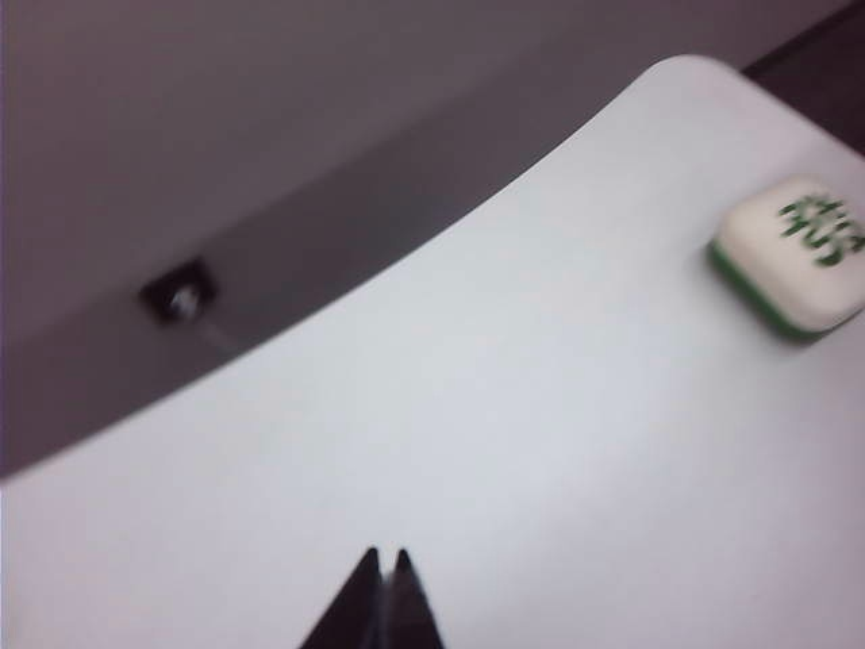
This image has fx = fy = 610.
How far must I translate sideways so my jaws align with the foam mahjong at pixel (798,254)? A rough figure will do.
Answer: 24 cm right
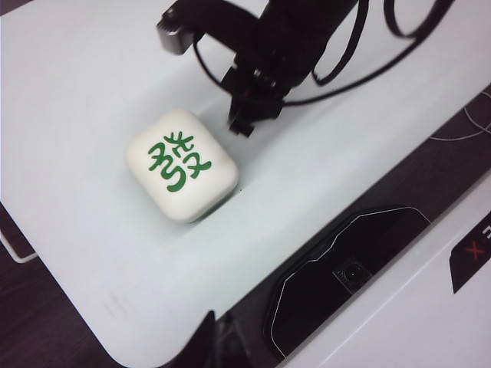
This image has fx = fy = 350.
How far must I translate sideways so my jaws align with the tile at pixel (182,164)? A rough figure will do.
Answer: 6 cm left
